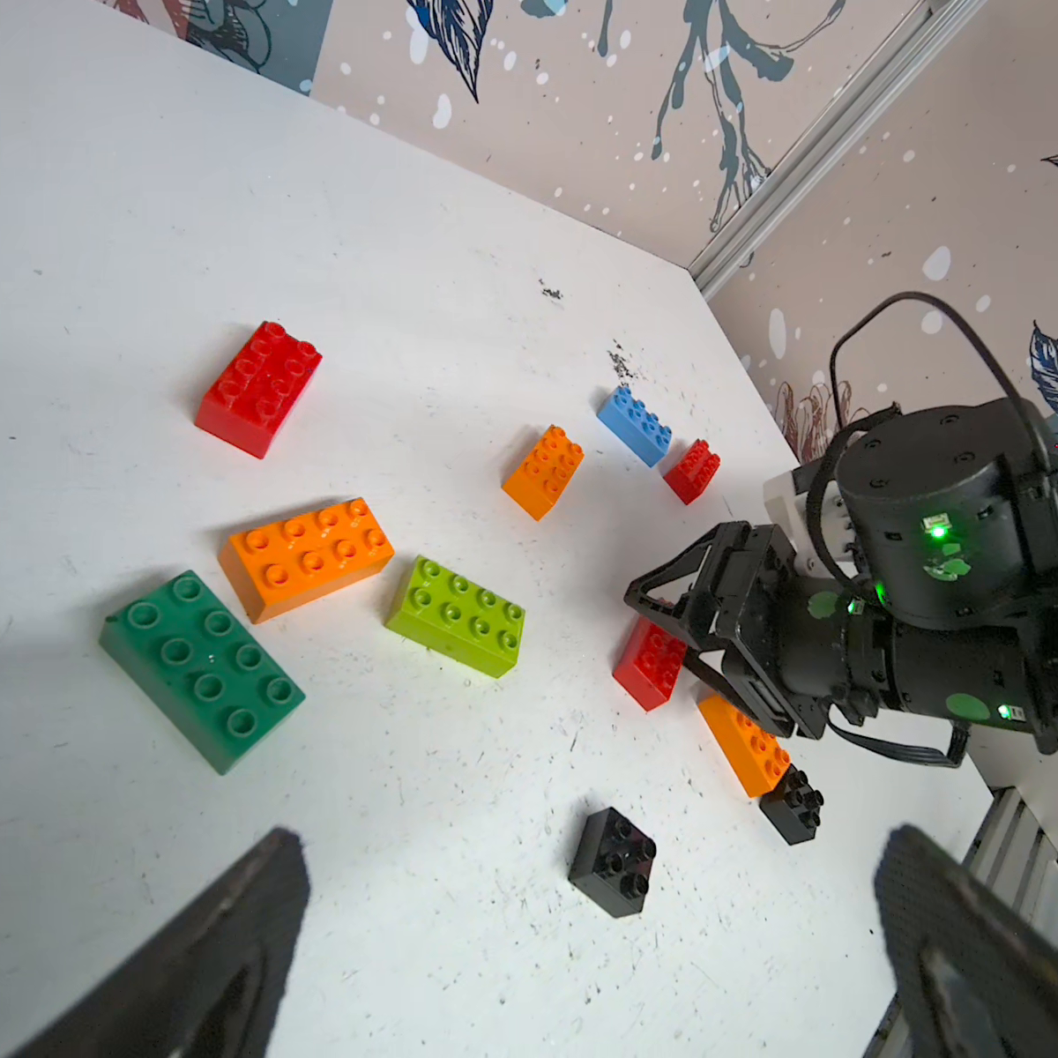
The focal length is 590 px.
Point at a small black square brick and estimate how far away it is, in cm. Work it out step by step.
Pixel: (614, 853)
Edge pixels: (577, 851), (649, 874)
Size in pixels = sqrt((649 - 577)**2 + (874 - 851)**2) = 76 px
True size ~ 3.6 cm
Depth = focal length * true size / size in pixels = 590 * 3.6 / 76 = 27.9 cm
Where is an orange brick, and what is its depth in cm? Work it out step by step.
Pixel: (296, 560)
Edge pixels: (290, 518), (323, 595)
Size in pixels = sqrt((323 - 290)**2 + (595 - 518)**2) = 84 px
True size ~ 3.5 cm
Depth = focal length * true size / size in pixels = 590 * 3.5 / 84 = 24.6 cm
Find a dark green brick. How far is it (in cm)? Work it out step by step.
Pixel: (173, 637)
Edge pixels: (139, 599), (265, 735)
Size in pixels = sqrt((265 - 139)**2 + (735 - 599)**2) = 185 px
True size ~ 6.2 cm
Depth = focal length * true size / size in pixels = 590 * 6.2 / 185 = 19.8 cm
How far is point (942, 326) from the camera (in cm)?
67.8
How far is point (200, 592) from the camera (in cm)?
21.9
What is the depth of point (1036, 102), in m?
0.611
